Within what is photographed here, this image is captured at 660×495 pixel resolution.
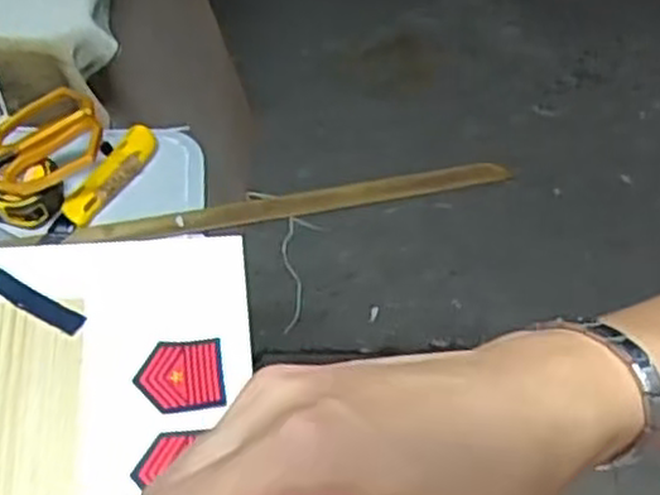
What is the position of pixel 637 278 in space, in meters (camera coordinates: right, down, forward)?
(0.610, 0.061, 1.753)

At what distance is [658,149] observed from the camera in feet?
6.427

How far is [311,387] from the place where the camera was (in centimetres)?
23.6

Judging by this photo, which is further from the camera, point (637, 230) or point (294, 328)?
point (637, 230)

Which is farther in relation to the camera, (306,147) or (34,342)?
(306,147)

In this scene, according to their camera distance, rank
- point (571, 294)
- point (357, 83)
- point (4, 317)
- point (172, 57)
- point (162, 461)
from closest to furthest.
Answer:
point (162, 461)
point (4, 317)
point (172, 57)
point (571, 294)
point (357, 83)

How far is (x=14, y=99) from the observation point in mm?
969

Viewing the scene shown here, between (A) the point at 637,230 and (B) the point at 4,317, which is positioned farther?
(A) the point at 637,230

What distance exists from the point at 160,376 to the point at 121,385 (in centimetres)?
3.2

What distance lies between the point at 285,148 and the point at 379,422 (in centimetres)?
162.4

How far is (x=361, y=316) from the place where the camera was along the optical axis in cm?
160.1

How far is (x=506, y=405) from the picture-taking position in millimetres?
251

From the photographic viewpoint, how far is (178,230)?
0.803 m

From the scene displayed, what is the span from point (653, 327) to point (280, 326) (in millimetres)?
1292

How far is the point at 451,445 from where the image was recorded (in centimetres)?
23.2

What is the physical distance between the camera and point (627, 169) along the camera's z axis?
189.6 cm

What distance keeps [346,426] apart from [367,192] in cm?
62.1

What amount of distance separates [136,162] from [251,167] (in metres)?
0.926

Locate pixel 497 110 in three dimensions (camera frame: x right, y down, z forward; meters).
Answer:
(0.391, -0.319, 2.043)

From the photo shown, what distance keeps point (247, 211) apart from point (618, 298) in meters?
1.120

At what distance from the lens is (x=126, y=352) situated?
71.5 cm

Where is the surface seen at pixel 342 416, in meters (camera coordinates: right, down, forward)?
(0.003, 0.043, 0.224)

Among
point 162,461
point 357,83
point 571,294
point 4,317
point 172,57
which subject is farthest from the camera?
point 357,83
